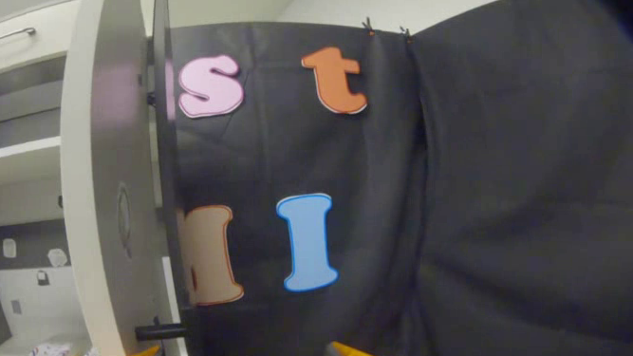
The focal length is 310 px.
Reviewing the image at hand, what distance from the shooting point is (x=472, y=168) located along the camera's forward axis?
694 mm

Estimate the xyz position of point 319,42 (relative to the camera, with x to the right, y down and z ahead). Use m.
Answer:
(0.036, -0.506, 0.919)

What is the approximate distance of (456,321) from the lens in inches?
23.91

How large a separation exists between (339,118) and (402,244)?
1.352ft

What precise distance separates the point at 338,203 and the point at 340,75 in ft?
1.402

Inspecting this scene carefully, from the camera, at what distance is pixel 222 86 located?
2.670ft

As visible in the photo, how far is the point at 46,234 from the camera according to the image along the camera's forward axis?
47.1 centimetres

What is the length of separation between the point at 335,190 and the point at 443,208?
288 mm

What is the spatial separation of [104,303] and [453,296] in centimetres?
73.0

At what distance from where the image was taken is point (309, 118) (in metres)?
0.814

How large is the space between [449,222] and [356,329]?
396 mm

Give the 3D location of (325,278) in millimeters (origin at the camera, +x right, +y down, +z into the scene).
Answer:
(32, 282, 729)

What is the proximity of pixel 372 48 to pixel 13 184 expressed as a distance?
1.100m

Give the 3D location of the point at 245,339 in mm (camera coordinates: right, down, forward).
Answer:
(-167, 471, 670)

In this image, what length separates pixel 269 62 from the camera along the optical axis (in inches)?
34.11

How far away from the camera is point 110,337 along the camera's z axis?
0.351ft

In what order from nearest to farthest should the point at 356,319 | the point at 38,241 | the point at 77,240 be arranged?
the point at 77,240 → the point at 38,241 → the point at 356,319

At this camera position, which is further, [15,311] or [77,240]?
[15,311]

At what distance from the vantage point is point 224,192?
73.7 centimetres

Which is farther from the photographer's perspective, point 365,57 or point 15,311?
point 365,57

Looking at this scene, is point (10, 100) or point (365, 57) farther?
point (365, 57)

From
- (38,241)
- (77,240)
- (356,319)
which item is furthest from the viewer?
(356,319)

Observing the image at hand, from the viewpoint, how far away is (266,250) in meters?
0.727
